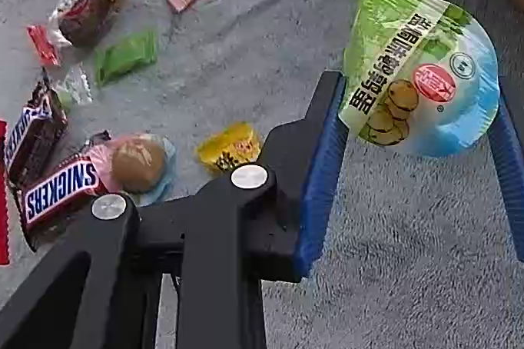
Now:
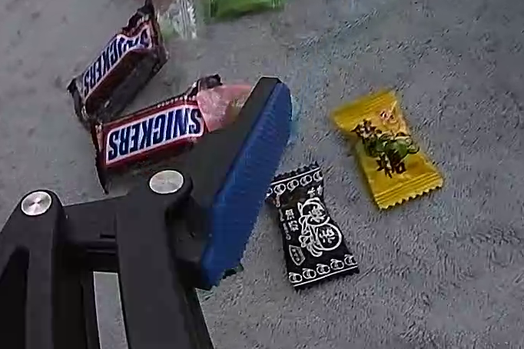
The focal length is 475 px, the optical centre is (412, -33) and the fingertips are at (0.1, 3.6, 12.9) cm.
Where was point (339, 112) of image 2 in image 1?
[203, 149]
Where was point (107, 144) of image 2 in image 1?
[26, 206]
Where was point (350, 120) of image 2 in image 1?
[213, 154]
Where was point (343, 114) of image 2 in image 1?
[206, 150]
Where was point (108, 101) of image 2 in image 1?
[25, 169]
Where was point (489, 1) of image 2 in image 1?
[334, 22]
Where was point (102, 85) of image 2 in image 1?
[18, 155]
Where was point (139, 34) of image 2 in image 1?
[41, 105]
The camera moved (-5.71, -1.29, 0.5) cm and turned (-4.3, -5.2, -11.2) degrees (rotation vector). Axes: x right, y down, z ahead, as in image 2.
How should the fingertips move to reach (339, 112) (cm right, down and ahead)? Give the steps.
Match in image 1: (203, 149)
Lens distortion: too large to triangulate
Depth by eye ≈ 19.2 cm
Right of the camera ≈ -3.1 cm
Down from the camera ≈ 6.1 cm
Offset = (right, down, depth) - fingertips = (-3.1, 6.1, 19.2) - (0.1, 3.6, 12.9) = (-3.2, 2.5, 6.3) cm
Between the fingers? no
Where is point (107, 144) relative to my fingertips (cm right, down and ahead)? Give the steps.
Match in image 1: (26, 206)
Lens distortion: too large to triangulate
Depth by eye ≈ 17.5 cm
Right of the camera ≈ -14.1 cm
Down from the camera ≈ 8.2 cm
Offset = (right, down, depth) - fingertips = (-14.1, 8.2, 17.5) - (0.1, 3.6, 12.9) = (-14.2, 4.6, 4.6) cm
Between the fingers? no
